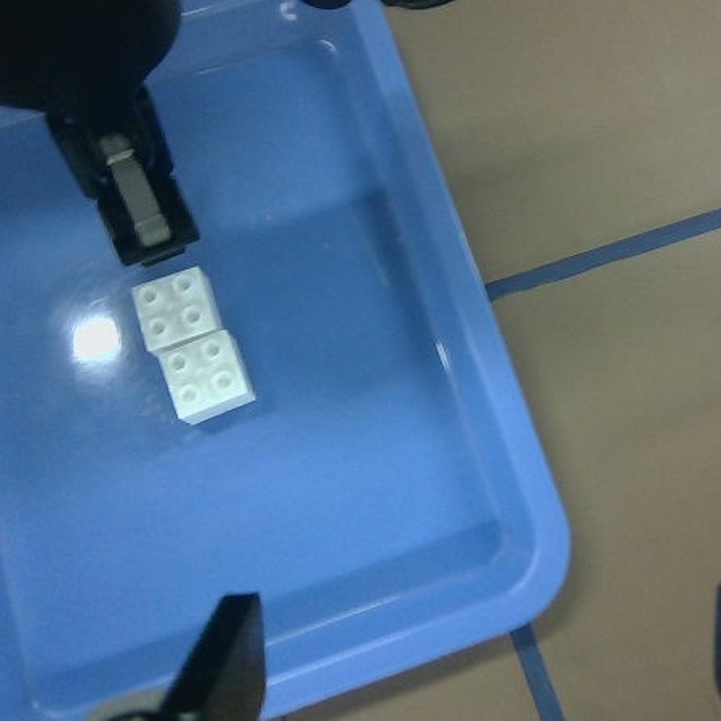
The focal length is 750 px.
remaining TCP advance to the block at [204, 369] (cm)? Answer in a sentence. Along where the gripper points, the separation between its tips and the block at [204, 369] is 17.6 cm.
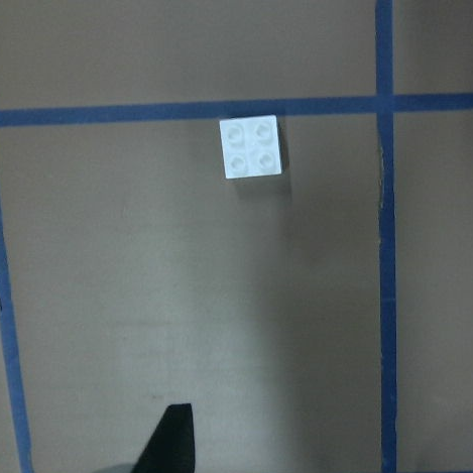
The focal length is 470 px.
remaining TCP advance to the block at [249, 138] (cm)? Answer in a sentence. Along where the gripper points, the separation between its tips and the block at [249, 138] is 11.2 cm.
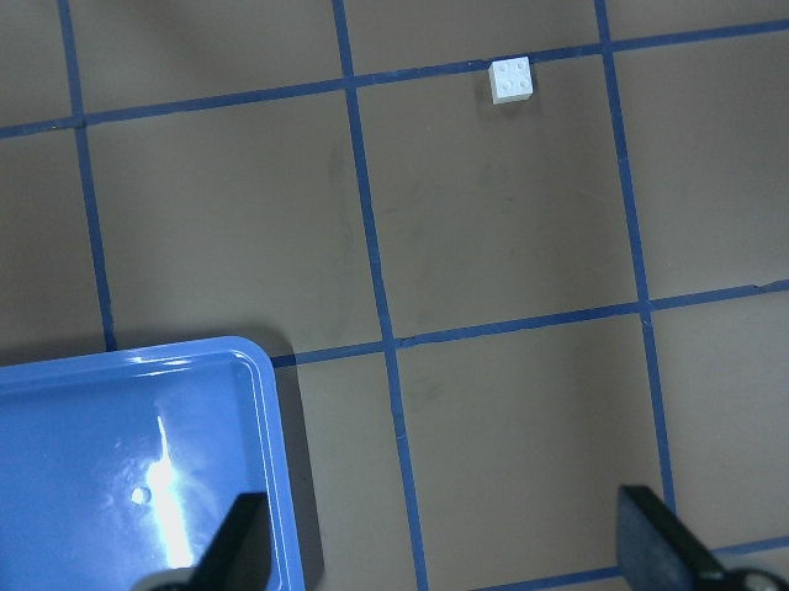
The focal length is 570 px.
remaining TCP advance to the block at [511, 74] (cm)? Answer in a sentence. Along where the gripper points, the separation between its tips and the block at [511, 74] is 36.6 cm.
